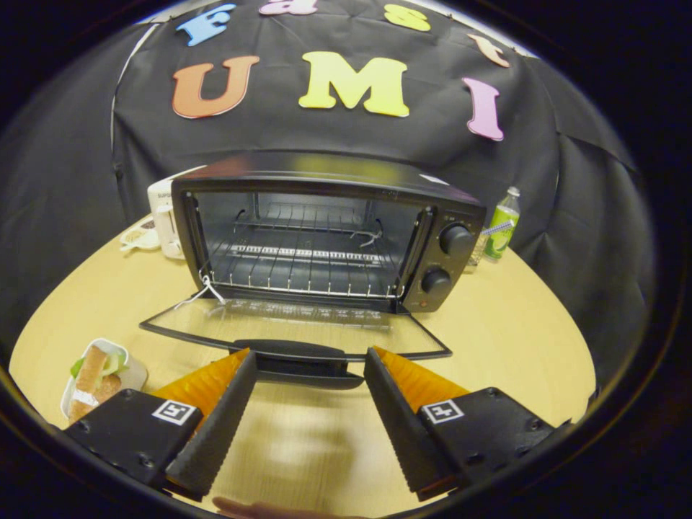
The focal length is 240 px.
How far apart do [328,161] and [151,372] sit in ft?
1.228

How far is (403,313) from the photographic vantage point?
0.283m

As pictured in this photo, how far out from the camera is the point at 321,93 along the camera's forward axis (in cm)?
55.3

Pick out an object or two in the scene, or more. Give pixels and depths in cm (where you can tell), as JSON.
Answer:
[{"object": "round wooden table", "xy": [515, 339]}, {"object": "black toaster oven", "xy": [324, 238]}, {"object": "wire rack", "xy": [303, 271]}, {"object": "green bottle", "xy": [503, 223], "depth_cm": 34.5}, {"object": "food", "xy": [94, 378]}, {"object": "white appliance", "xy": [165, 216], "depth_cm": 27.4}]

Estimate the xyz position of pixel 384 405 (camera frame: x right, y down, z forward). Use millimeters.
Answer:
(23, 83, 96)

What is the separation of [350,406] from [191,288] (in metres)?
0.276

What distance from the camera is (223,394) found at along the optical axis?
7.9cm

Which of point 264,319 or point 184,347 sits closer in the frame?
point 184,347

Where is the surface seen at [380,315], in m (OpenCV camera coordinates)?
(0.046, 0.082, 0.297)

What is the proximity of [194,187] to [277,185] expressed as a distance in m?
0.082

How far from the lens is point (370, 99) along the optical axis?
578mm

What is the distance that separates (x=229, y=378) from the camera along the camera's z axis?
3.79 inches

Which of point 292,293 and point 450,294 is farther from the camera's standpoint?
point 450,294

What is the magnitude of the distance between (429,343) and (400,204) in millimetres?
190

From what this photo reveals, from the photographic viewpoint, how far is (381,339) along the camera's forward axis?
0.867 feet

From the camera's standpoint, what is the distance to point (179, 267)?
1.051ft

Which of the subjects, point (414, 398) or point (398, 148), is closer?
point (414, 398)

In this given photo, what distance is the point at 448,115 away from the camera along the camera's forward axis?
59.5 centimetres
